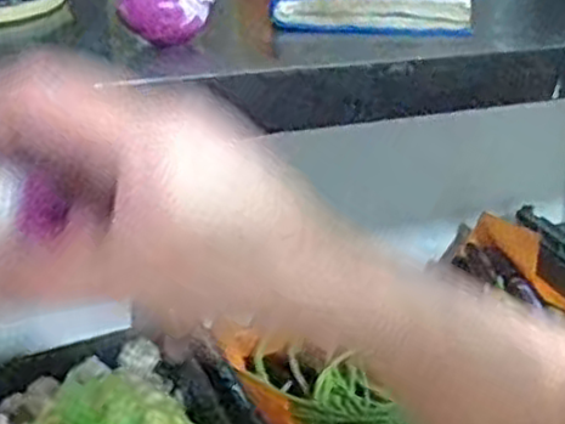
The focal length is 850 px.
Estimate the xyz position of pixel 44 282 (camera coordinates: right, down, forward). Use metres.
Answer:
(-0.079, 0.024, 0.314)

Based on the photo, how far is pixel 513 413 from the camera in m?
0.354

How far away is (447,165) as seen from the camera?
1.619 meters

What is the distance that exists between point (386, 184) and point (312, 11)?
1160mm

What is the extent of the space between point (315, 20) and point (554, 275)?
0.778 m

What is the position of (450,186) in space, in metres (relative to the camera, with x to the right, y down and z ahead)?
(0.335, -0.051, 1.668)

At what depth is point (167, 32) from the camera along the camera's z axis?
511 millimetres

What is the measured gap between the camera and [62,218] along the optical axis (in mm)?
315

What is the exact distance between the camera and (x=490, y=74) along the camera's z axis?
1.709 ft

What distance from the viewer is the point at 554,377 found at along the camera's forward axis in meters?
0.354

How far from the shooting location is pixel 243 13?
0.979 meters

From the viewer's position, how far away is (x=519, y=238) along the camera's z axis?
1.287 meters

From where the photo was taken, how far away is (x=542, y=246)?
4.198 ft

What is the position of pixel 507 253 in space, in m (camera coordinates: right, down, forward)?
(0.341, 0.063, 1.252)

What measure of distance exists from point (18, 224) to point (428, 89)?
295 millimetres
